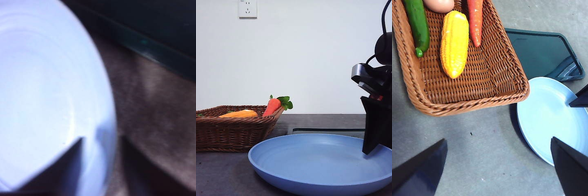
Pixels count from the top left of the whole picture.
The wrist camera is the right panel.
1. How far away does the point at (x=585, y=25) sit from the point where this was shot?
70.7 centimeters
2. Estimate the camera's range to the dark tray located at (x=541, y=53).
49.7 centimeters
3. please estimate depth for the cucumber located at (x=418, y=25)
32.1 centimeters
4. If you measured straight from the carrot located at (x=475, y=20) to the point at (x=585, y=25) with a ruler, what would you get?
53.3 centimeters
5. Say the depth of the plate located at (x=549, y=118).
40.4 centimeters
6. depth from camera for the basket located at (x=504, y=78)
35.2 centimeters
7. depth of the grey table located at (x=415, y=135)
27.7 centimeters
